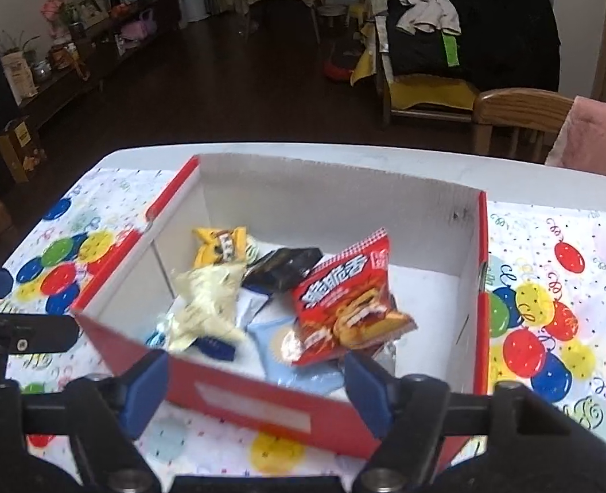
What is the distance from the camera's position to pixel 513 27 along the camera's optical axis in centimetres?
151.7

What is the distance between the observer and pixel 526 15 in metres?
1.481

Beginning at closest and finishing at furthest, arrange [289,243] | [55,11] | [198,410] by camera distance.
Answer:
[198,410], [289,243], [55,11]

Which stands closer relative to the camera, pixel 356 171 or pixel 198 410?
pixel 198 410

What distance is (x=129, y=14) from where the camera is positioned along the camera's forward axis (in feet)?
10.228

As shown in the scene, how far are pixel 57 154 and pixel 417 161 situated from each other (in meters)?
2.319

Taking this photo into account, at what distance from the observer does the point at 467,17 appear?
1.555 m

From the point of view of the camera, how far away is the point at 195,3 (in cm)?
402.4

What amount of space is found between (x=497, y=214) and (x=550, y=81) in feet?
5.647

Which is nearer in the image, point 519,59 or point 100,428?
point 100,428

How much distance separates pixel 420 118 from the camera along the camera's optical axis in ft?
6.838

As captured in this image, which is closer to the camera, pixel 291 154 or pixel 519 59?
pixel 291 154

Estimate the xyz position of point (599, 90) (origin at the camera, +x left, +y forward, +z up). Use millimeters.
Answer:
(-1558, 1717, 806)

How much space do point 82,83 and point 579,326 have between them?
3.114 metres

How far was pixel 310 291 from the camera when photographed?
0.357 m

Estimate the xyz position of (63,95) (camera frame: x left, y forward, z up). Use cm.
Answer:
(156.2, 239.8, 102.4)

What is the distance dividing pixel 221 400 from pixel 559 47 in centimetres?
206.0

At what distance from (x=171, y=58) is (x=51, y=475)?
3.698 metres

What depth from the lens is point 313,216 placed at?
0.424 m

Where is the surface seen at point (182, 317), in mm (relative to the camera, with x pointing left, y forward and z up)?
(98, 335, -58)

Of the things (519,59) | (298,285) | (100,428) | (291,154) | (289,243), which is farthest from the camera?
(519,59)

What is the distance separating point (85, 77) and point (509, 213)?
2.992m

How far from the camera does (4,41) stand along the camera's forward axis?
6.835 ft
